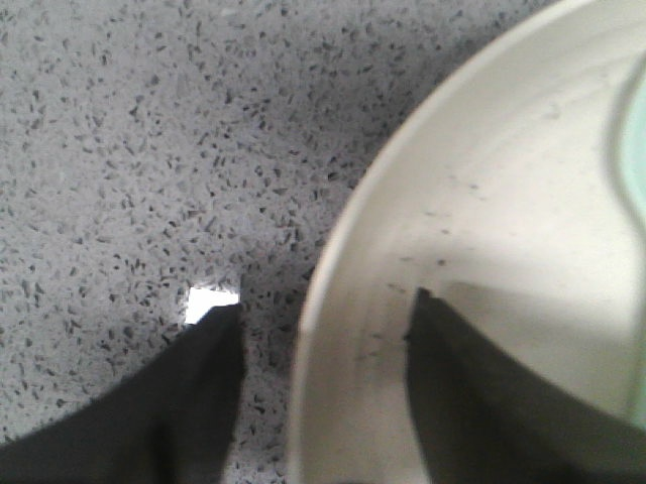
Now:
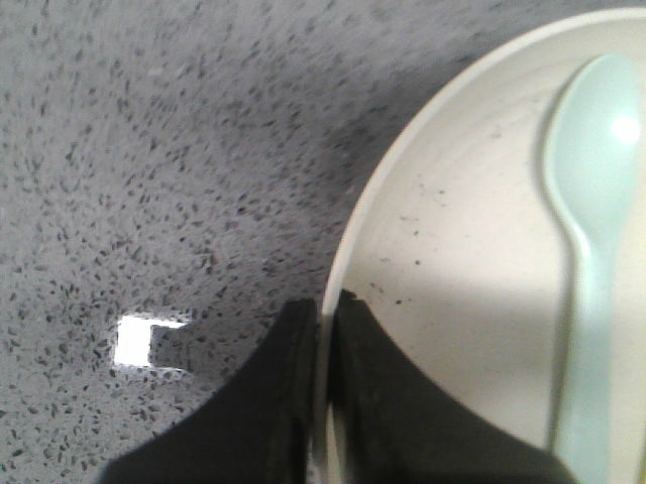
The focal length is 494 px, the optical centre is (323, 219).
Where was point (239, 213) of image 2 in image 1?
[330, 179]
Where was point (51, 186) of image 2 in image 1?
[115, 146]
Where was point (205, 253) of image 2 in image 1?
[289, 226]
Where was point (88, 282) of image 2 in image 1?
[156, 257]
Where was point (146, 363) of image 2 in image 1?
hidden
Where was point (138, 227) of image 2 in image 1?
[212, 194]
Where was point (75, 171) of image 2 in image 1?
[140, 129]
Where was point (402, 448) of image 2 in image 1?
on the gripper
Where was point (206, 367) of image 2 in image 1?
[291, 362]
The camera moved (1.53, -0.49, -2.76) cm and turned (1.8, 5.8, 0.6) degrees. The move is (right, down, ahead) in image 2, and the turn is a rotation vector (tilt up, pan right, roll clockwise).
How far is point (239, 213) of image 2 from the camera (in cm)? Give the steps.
In image 1: (330, 179)
Lens distortion: small
With the camera's turn undone = (330, 179) rotated by (-1.8, -5.8, -0.6) degrees = (280, 195)
Parallax in x = 280 - 239 = 41 px
Pixels from centre = 280 - 323 = -43 px
Depth = (focal length * move right - pixels from centre * move ahead) / parallax = (494 * 1.53 - (-43) * (-2.76)) / 41 = (755.82 - 118.68) / 41 = 637.14 / 41 = 15.5 cm
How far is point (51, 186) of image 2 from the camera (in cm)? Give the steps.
In image 1: (115, 146)
Lens distortion: small
With the camera's turn undone = (115, 146) rotated by (-1.8, -5.8, -0.6) degrees = (54, 161)
Parallax in y = 161 - 186 = -25 px
Pixels from centre = 161 - 219 = -58 px
Depth = (focal length * move down - pixels from centre * move ahead) / parallax = (494 * (-0.49) - (-58) * (-2.76)) / (-25) = (-242.06 - 160.08) / (-25) = -402.14 / (-25) = 16.1 cm
